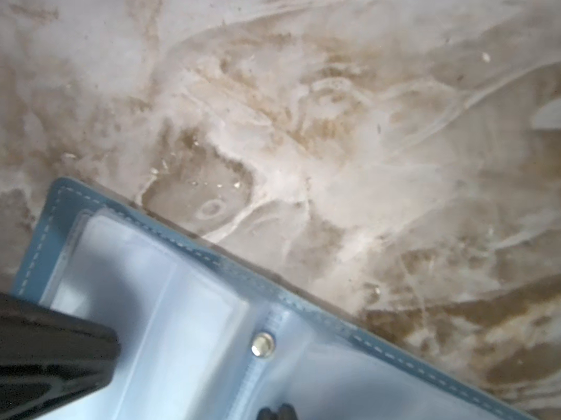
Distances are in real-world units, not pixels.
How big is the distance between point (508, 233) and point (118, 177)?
0.114 meters

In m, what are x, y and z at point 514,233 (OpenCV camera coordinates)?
(0.062, 0.006, 0.094)

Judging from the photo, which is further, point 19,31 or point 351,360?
point 19,31

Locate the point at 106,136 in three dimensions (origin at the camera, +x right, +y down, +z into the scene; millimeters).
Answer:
(-55, -21, 111)

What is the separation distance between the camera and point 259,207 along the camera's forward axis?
104 millimetres

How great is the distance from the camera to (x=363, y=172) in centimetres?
10.0

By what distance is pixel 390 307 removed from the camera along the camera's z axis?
98mm

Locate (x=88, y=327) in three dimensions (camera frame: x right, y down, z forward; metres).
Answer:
(-0.050, 0.029, 0.090)

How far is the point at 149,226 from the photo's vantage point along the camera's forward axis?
10.7 cm

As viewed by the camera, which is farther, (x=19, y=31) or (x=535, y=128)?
(x=19, y=31)

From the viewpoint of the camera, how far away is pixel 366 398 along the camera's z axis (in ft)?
0.306

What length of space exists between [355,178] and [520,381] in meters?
0.067

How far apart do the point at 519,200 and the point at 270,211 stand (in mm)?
67

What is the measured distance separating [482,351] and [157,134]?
10.9 cm

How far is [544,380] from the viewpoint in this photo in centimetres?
9.1

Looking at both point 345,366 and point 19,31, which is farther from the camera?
point 19,31

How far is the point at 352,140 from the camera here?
0.100 m

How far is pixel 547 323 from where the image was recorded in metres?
0.092

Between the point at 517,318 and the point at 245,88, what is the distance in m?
0.095

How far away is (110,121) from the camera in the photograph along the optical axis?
4.37 inches

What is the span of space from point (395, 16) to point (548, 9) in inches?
1.51
